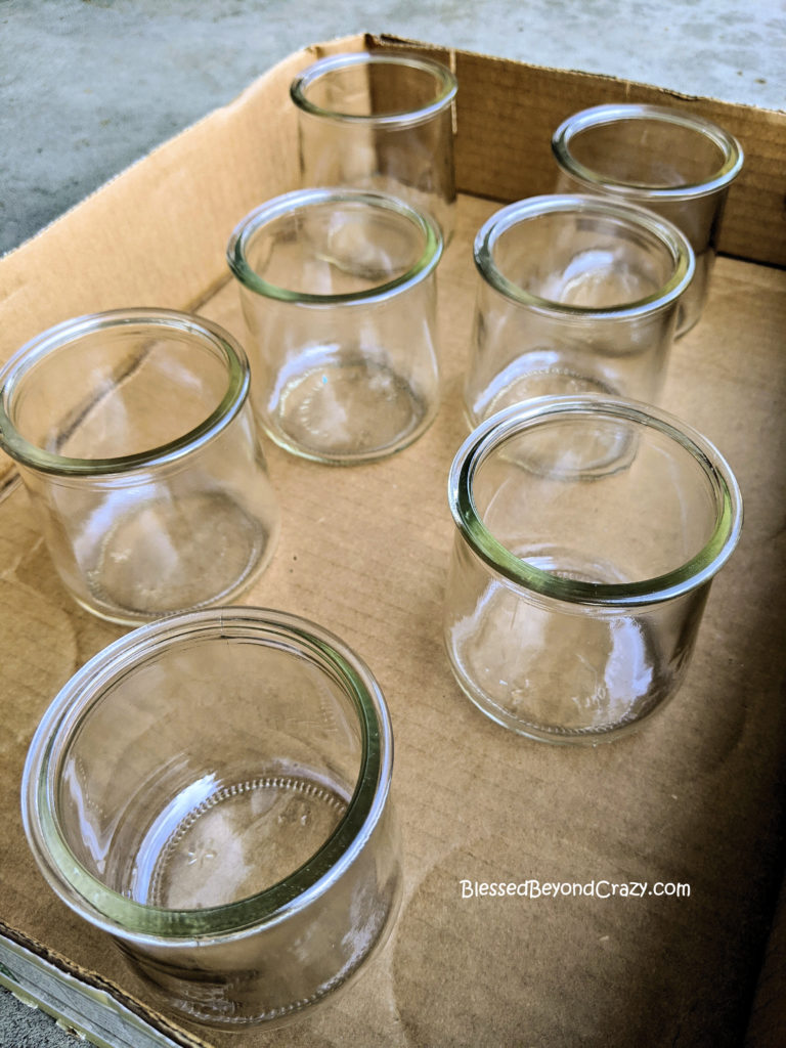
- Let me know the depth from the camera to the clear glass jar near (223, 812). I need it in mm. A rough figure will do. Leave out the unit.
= 346
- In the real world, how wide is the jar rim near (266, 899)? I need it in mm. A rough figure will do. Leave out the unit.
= 78
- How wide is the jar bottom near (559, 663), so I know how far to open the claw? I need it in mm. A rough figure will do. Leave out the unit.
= 58
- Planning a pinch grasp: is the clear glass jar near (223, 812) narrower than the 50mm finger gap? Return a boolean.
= False
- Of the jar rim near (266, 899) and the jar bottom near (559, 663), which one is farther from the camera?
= jar bottom
